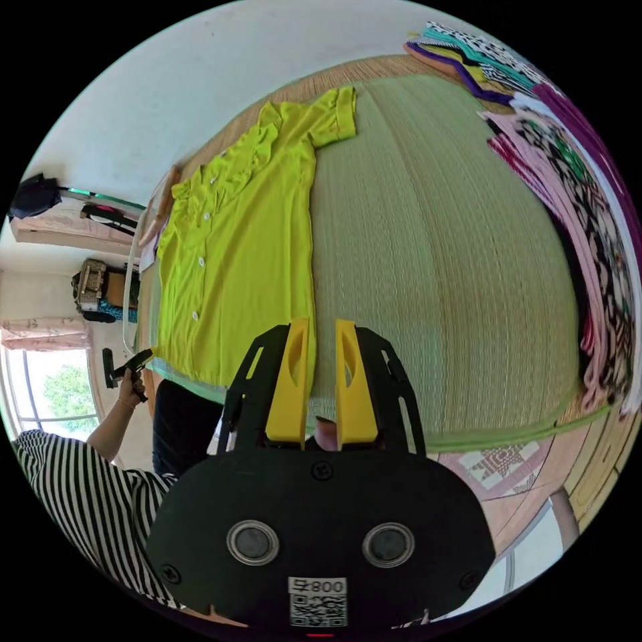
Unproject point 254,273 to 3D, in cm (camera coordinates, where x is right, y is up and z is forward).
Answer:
(-10.1, 8.3, 27.7)

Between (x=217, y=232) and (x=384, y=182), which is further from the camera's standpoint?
(x=217, y=232)

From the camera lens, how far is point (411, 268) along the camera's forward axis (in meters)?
0.175

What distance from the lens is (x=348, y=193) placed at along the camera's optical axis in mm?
211

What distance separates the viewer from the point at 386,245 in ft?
0.617

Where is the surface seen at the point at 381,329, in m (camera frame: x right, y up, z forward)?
(0.065, -0.003, 0.187)

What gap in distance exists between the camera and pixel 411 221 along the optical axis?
173 millimetres

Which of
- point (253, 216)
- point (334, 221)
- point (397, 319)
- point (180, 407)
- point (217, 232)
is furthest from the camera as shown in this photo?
point (180, 407)

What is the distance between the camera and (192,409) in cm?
42.8

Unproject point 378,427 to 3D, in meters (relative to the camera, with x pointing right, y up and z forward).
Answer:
(0.022, -0.037, 0.061)

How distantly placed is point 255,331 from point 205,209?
15.19 inches

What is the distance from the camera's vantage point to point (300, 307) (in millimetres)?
229

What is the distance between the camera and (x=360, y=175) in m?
0.202

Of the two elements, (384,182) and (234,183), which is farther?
(234,183)

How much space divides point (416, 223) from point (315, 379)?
0.213m

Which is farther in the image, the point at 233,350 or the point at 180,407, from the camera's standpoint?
the point at 180,407

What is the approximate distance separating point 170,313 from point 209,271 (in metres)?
0.253

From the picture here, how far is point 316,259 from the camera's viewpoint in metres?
0.230

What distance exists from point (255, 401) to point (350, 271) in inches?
6.99

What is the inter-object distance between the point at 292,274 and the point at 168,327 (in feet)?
1.547

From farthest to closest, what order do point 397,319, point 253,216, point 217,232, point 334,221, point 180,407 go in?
point 180,407 → point 217,232 → point 253,216 → point 334,221 → point 397,319

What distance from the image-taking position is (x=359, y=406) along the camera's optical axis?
0.068 m

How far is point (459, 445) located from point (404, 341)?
0.131 m
